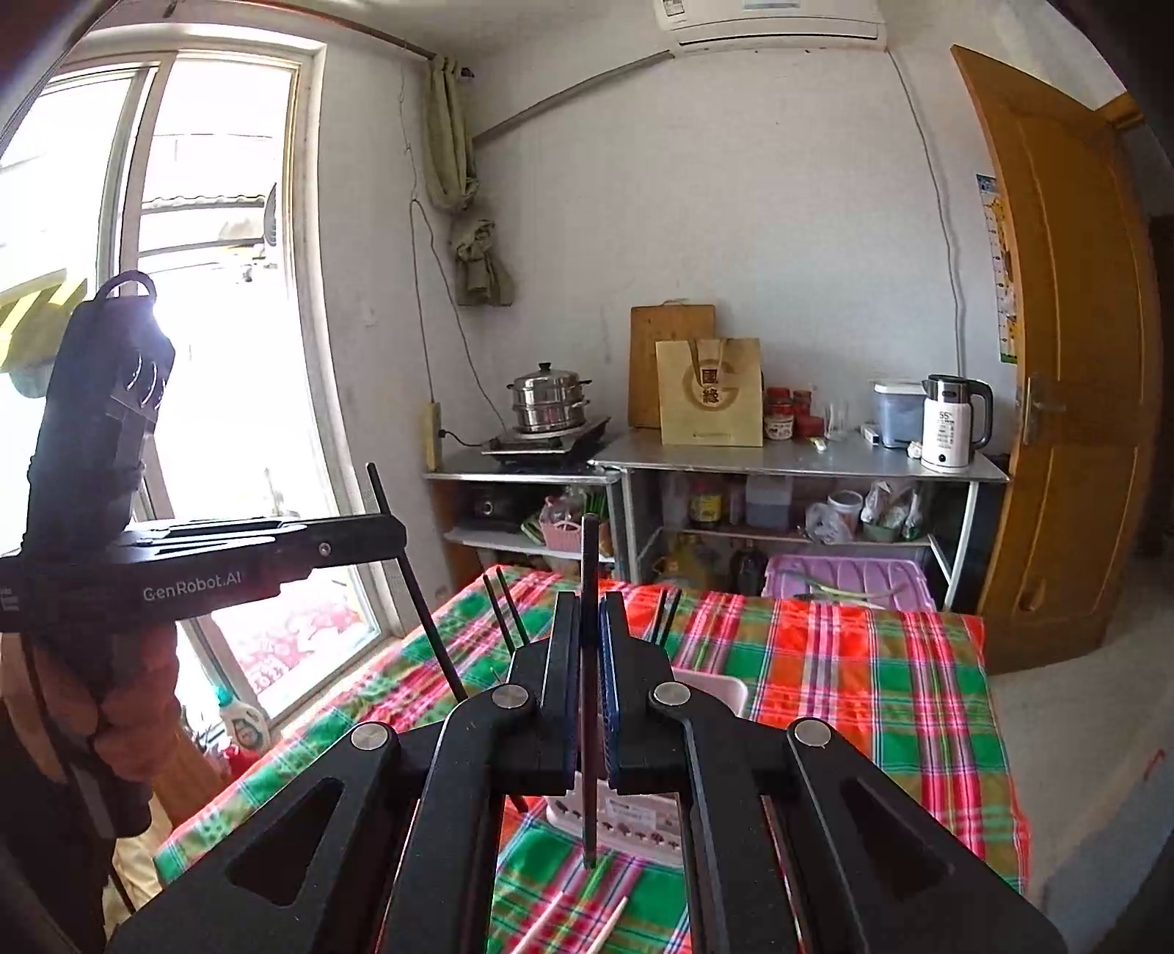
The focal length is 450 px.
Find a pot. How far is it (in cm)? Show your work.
Pixel: (548, 398)
Edges: (512, 401), (583, 393)
Span in the image = sqrt((583 - 512)^2 + (401 - 393)^2) = 71 px
True span: about 23.8 cm
Distance from the camera = focal length * true span / span in the image = 450 * 23.8 / 71 = 150.8 cm
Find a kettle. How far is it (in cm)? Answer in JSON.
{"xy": [947, 428], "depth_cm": 83.9}
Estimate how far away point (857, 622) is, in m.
0.500
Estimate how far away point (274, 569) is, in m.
0.110
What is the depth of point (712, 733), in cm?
6.8
